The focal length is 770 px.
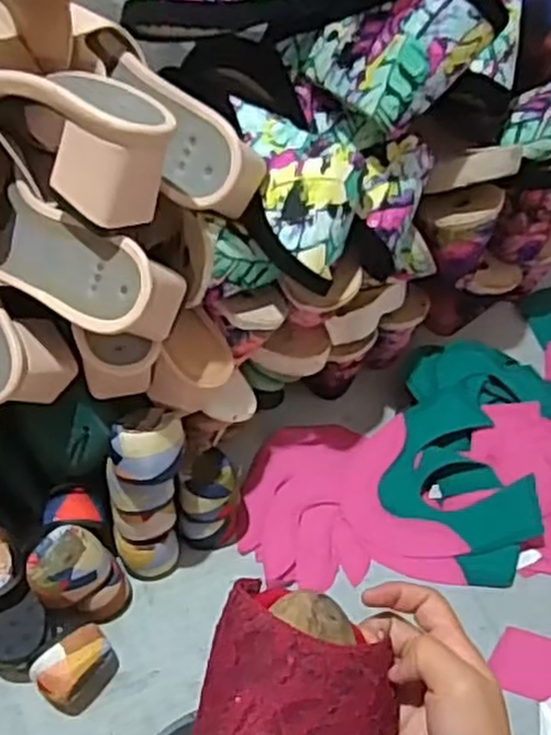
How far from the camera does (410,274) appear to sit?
65.3 cm

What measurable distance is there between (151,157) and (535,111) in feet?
1.214

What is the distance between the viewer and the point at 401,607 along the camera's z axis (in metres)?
0.392

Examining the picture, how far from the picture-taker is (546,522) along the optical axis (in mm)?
667

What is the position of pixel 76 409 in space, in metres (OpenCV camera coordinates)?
(-0.150, 0.035, 0.572)

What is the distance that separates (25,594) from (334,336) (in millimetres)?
327

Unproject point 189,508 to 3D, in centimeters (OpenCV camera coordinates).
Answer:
(-7.0, 11.7, 60.6)

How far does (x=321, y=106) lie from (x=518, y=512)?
0.358m

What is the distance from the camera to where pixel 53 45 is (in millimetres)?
539

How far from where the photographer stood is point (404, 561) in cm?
64.0

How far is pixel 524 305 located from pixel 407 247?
253 millimetres

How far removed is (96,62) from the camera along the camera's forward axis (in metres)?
0.541

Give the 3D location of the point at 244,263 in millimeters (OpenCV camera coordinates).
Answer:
(-23, -66, 554)

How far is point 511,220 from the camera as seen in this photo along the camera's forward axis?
0.714 metres

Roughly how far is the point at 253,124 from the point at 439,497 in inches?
13.20

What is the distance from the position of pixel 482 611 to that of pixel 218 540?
0.745ft

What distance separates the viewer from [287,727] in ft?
1.066

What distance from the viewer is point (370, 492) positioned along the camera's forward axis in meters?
0.670
